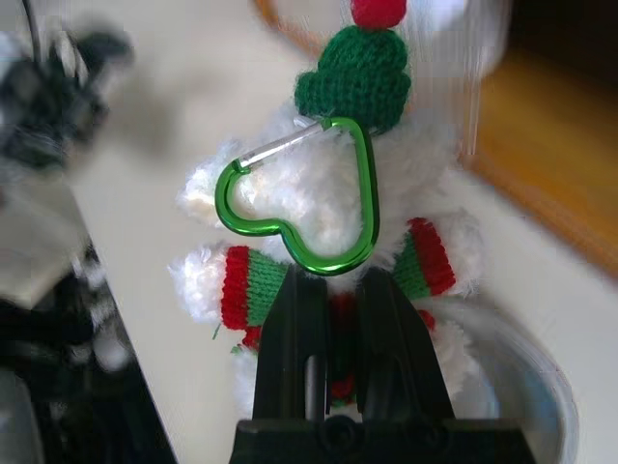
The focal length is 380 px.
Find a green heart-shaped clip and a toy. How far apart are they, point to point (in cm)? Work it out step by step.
Green heart-shaped clip: pixel (254, 227), depth ≈ 9.4 cm
Toy: pixel (305, 186), depth ≈ 9.0 cm
Gap across the image ≈ 1.6 cm
Depth gap = 9.4 − 9.0 = 0.4 cm
Total distance = √(gap across the image² + depth gap²) = √(1.6² + 0.4²) = 1.6 cm
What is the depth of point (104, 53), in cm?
26.8
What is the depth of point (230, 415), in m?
0.245
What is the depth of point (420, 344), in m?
0.077
